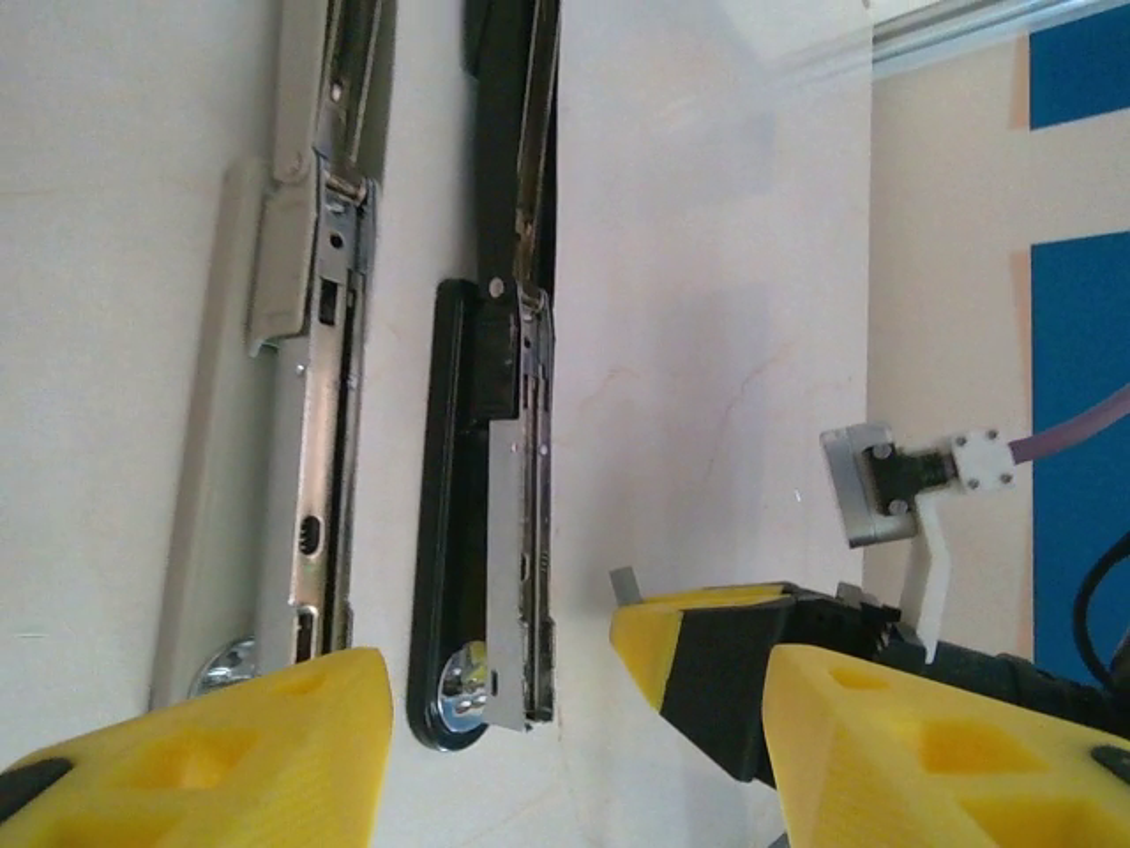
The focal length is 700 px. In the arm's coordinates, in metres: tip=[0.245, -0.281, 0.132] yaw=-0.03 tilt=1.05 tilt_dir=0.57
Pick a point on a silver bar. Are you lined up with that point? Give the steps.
Silver bar: at (318, 389)
Where the gripper would land if lowered vertically: (181, 596)
Error right in the image ≈ 0.020 m
Error up in the image ≈ 0.048 m
Image right, in the arm's axes = (cos(yaw), sin(yaw)) = (cos(-0.03), sin(-0.03)) = (1.000, -0.030)
Image up, in the arm's axes = (-sin(yaw), cos(yaw)) = (0.030, 1.000)
Move = error right × image right + error up × image up = 0.020 × (1.000, -0.030) + 0.048 × (0.030, 1.000) = (0.021, 0.047) m
New position = tip + move = (0.245, -0.281) + (0.021, 0.047) = (0.266, -0.234) m
Length of the move = √(0.021² + 0.047²) = 0.051 m
Lined up (within 0.02 m)? 0.051 ≥ 0.02, so no
